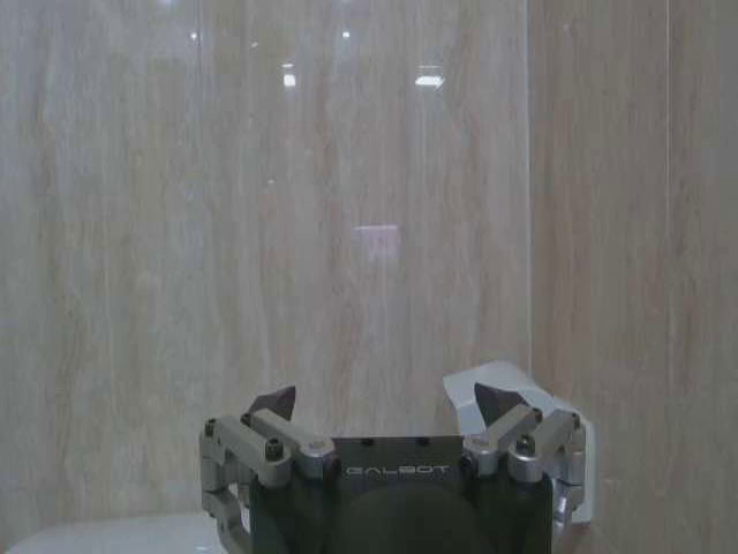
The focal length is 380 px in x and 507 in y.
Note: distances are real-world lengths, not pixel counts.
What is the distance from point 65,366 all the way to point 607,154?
2.384 feet

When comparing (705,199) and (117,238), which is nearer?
(705,199)

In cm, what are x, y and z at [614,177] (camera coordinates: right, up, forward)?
(25.4, 8.3, 39.0)

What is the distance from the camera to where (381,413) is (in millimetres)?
519

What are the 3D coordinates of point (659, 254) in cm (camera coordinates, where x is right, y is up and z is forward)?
(26.0, 1.9, 33.5)

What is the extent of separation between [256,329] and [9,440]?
358 millimetres

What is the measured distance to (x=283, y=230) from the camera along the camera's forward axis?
0.531 metres

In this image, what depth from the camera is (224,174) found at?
0.532 m

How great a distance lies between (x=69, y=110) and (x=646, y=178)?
2.365ft

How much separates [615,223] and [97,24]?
0.703m

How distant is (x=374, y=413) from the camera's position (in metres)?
0.520

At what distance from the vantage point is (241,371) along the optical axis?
1.726ft

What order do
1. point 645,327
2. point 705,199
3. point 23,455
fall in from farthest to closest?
1. point 23,455
2. point 645,327
3. point 705,199

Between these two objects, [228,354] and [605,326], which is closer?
[605,326]

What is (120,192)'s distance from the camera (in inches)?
20.81

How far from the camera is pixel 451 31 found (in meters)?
0.543

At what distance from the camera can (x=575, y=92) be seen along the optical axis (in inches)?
17.81

